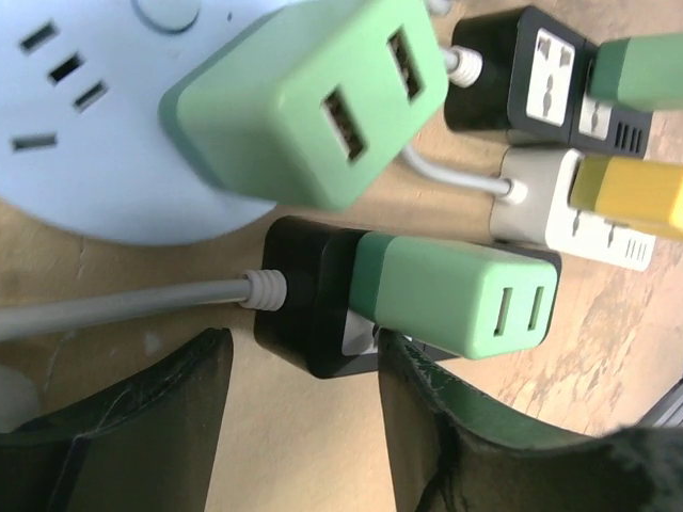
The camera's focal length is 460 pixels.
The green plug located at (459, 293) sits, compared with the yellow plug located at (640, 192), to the left in the photo.
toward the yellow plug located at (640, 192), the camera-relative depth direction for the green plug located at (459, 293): farther
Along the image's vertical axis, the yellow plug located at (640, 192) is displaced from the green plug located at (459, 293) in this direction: up.
